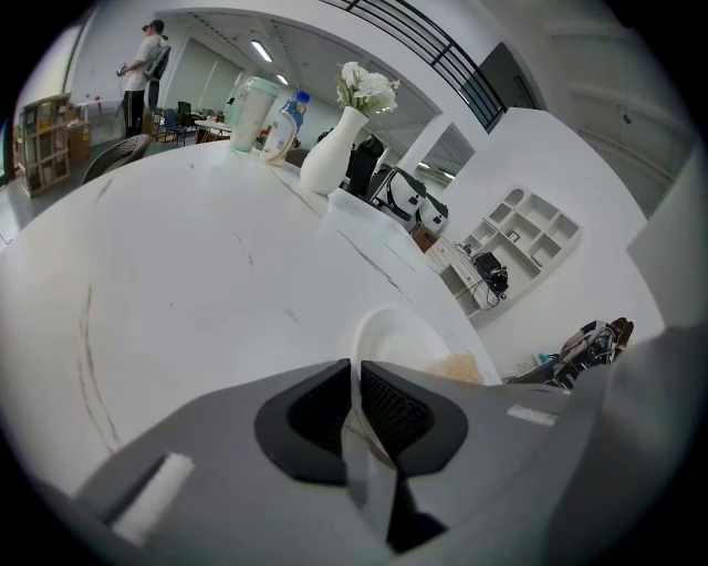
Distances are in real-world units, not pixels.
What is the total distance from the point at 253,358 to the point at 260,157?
491 millimetres

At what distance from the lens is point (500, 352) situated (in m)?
1.432

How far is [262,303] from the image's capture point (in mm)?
117

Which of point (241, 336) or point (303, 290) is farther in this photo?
point (303, 290)

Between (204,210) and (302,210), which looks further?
(302,210)

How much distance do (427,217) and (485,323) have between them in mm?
1689

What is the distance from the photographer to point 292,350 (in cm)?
10.5

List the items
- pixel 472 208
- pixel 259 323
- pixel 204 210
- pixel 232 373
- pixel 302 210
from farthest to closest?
pixel 472 208 > pixel 302 210 > pixel 204 210 > pixel 259 323 > pixel 232 373

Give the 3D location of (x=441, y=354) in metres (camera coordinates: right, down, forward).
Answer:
(0.096, 0.080, 0.158)

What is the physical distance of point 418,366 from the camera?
14.5 centimetres

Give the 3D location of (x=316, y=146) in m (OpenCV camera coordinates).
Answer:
(-0.079, -0.299, 0.310)

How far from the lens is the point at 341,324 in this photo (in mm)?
145

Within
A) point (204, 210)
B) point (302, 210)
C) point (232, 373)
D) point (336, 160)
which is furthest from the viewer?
point (336, 160)

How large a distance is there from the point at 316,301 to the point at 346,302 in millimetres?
34

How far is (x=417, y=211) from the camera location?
236.4cm

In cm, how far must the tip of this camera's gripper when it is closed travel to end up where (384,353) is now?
3.9

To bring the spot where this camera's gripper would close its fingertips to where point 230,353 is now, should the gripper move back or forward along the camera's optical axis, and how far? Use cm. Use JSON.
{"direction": "back", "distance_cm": 2.8}

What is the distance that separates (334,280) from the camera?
0.602 ft

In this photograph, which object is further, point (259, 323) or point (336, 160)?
point (336, 160)

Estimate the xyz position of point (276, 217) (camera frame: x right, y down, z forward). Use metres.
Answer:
(-0.103, -0.085, 0.207)

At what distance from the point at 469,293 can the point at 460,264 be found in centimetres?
35.8

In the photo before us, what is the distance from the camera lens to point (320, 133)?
483.7cm

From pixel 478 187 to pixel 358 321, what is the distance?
127.76 inches

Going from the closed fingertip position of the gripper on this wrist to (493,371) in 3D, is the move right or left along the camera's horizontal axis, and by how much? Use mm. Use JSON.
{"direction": "right", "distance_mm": 275}

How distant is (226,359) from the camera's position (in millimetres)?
78

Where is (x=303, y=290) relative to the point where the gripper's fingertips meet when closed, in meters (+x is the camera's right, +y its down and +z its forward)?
(-0.052, -0.044, 0.039)

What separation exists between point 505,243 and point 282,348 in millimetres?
2576
